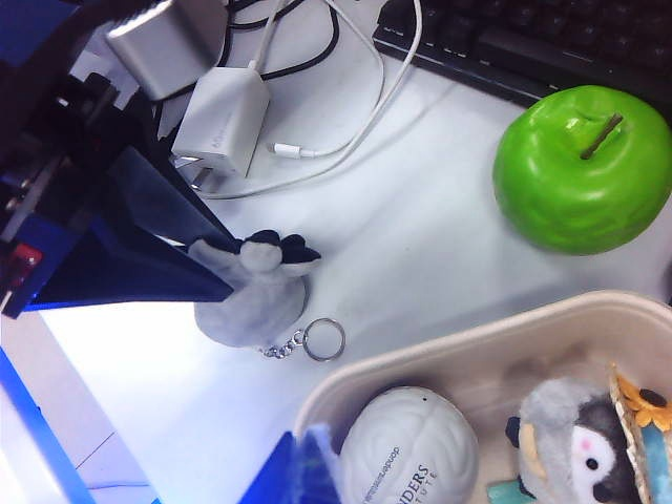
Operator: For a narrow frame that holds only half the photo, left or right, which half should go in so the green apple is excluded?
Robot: Left
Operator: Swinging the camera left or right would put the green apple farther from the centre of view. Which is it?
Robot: Left
